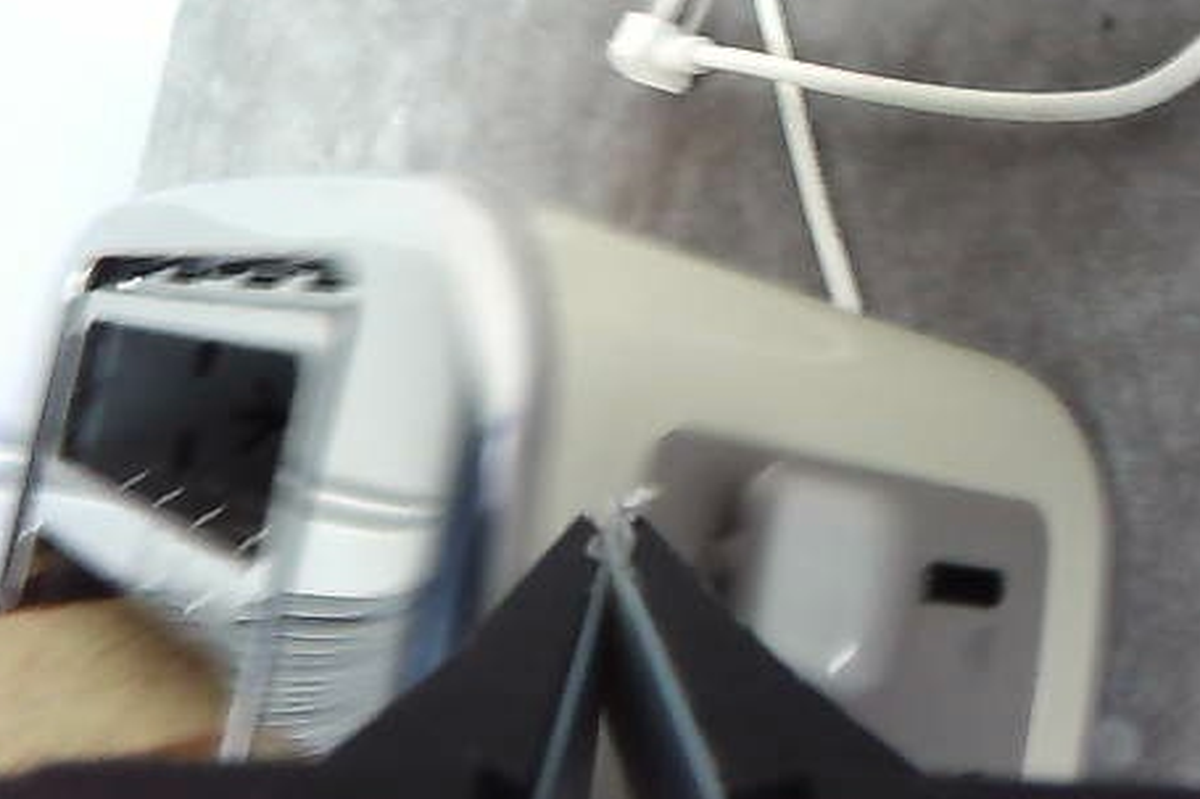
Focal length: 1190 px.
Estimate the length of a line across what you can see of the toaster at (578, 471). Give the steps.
Actual span: about 26.6 cm
Edges: (30, 459), (1098, 484)
Apparent span = sqrt((1098 - 30)^2 + (484 - 459)^2) = 1068 px
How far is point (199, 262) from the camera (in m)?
0.267
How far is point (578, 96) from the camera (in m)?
0.497
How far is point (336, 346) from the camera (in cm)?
20.0
